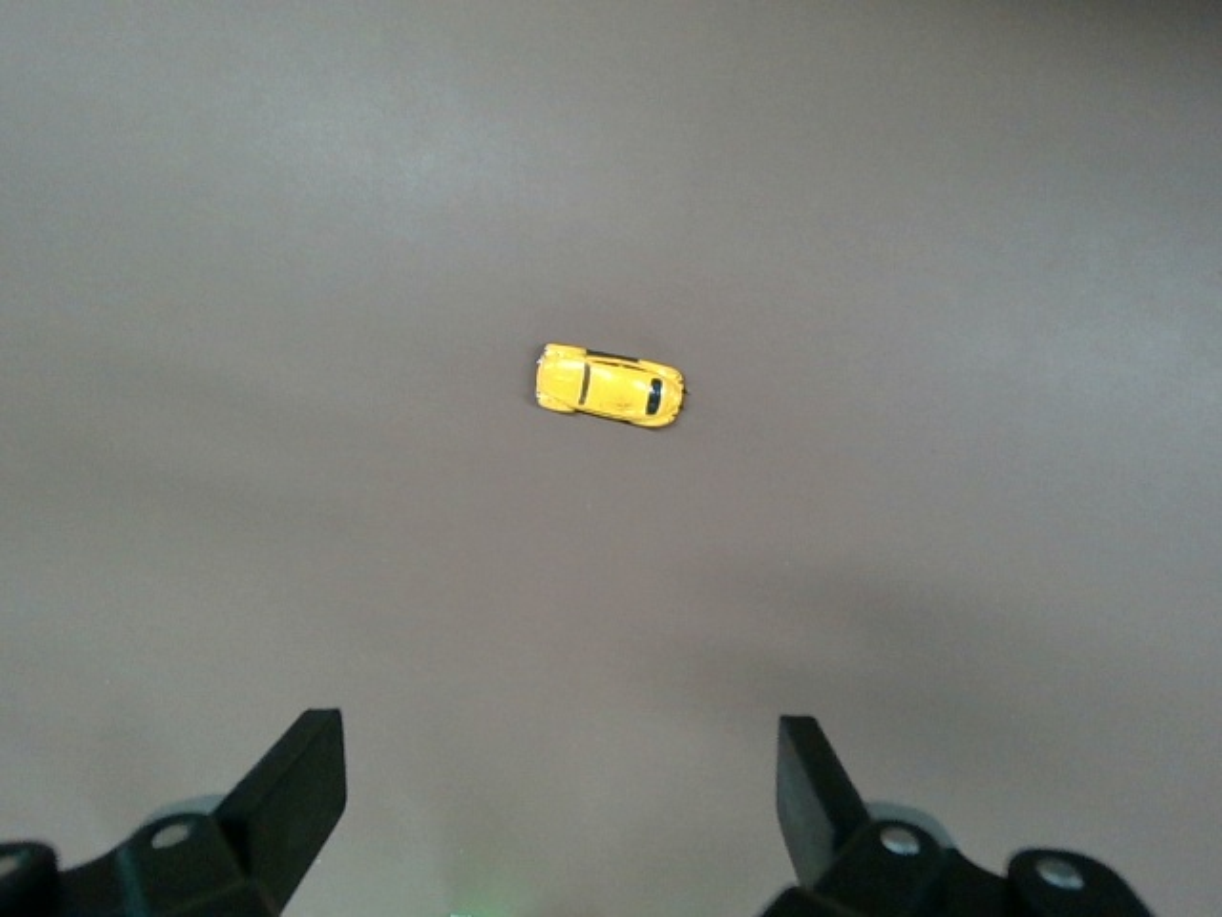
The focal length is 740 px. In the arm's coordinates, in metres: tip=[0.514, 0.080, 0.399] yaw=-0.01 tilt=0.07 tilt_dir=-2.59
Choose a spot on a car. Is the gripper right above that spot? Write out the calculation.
Car: at (579, 381)
Where the gripper would land: (626, 458)
Offset right in the picture ≈ -0.033 m
Offset up in the picture ≈ 0.061 m
Picture right, in the arm's axes = (cos(yaw), sin(yaw)) = (cos(-0.01), sin(-0.01)) = (1.000, -0.010)
Picture up, in the arm's axes = (-sin(yaw), cos(yaw)) = (0.010, 1.000)
Move = offset right · picture right + offset up · picture up = -0.033 · (1.000, -0.010) + 0.061 · (0.010, 1.000) = (-0.032, 0.061) m
Goal = tip + move = (0.514, 0.080) + (-0.032, 0.061) = (0.482, 0.141) m
Distance to move = √((-0.032)² + 0.061²) = 0.069 m
Lined up (within 0.02 m)? 0.069 ≥ 0.02, so no
